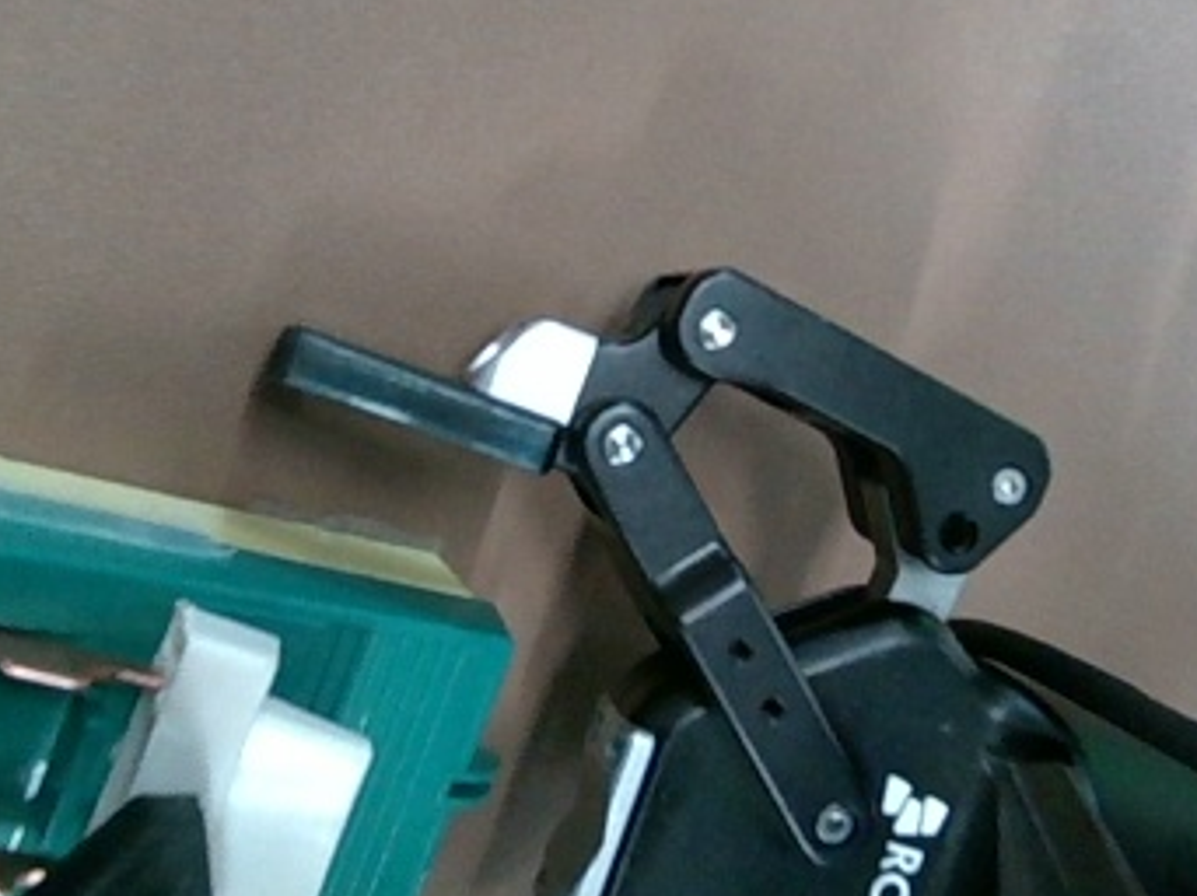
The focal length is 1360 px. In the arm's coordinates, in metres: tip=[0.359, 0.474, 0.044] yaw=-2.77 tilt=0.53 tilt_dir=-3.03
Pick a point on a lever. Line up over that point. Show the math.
Lever: pixel (253, 789)
Where the gripper would land: (601, 788)
Offset right in the picture ≈ -0.038 m
Offset up in the picture ≈ 0.007 m
Picture right, in the arm's axes = (cos(yaw), sin(yaw)) = (cos(-2.77), sin(-2.77)) = (-0.932, -0.363)
Picture up, in the arm's axes = (-sin(yaw), cos(yaw)) = (0.363, -0.932)
Move = offset right × picture right + offset up × picture up = -0.038 × (-0.932, -0.363) + 0.007 × (0.363, -0.932) = (0.038, 0.007) m
New position = tip + move = (0.359, 0.474) + (0.038, 0.007) = (0.397, 0.481) m
Distance to move = √(0.038² + 0.007²) = 0.039 m
Lined up already (within 0.02 m)? 0.039 ≥ 0.02, so no
